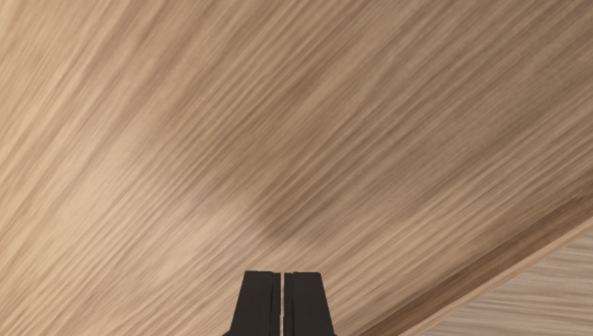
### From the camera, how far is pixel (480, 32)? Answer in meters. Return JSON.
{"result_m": 0.108}

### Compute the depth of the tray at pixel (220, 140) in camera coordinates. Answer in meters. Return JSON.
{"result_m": 0.118}

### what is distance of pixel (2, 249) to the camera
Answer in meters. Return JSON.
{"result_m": 0.133}

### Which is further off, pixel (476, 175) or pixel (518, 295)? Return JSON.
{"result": "pixel (518, 295)"}

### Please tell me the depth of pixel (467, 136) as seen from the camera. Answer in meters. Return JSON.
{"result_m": 0.124}

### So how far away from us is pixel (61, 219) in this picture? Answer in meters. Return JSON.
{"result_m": 0.128}

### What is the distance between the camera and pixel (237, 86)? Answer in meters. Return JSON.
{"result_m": 0.110}

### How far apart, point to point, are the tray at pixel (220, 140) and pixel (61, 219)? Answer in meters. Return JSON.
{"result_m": 0.057}

